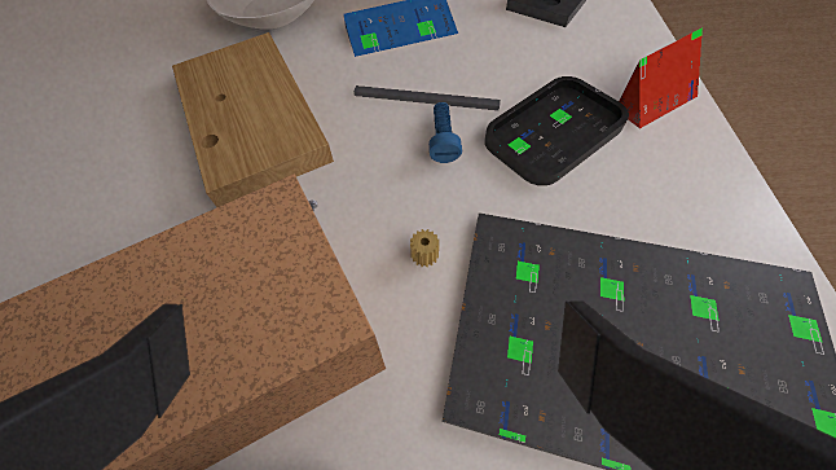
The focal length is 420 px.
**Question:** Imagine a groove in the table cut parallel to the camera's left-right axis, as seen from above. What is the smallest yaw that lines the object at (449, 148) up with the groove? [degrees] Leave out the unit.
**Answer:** 88

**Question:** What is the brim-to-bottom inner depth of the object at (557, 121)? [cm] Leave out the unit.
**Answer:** 1.0

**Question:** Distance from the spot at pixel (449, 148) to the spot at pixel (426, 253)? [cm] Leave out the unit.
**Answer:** 10.9

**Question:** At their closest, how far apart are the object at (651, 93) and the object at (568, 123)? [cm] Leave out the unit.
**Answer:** 0.5

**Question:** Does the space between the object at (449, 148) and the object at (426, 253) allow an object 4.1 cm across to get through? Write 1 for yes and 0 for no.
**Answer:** 1

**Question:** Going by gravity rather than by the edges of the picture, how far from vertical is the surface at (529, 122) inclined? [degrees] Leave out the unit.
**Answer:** 90

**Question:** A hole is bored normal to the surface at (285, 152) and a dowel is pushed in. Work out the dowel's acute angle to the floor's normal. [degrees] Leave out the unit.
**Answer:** 1

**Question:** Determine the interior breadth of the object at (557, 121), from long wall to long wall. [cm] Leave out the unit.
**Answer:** 7.1

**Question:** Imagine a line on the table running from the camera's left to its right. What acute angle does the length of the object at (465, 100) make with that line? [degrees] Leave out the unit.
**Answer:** 11

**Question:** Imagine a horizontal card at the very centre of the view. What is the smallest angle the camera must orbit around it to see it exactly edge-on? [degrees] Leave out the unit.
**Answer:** 61

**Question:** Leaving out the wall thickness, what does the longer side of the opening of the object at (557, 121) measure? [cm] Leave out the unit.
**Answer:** 11.5

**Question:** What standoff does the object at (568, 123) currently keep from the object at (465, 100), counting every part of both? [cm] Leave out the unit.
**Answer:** 1.5

